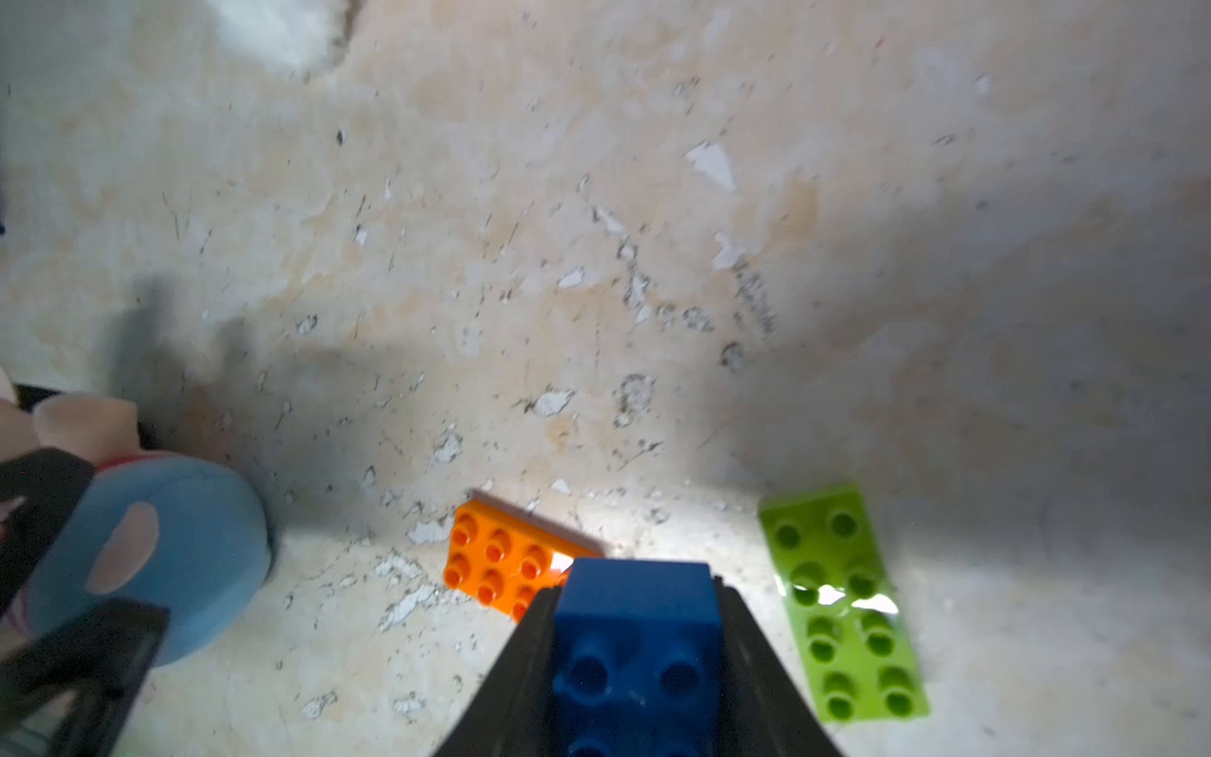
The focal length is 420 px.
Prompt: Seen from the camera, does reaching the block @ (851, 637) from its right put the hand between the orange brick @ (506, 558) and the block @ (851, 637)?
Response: no

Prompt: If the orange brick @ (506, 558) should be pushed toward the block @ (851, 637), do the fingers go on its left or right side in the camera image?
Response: left

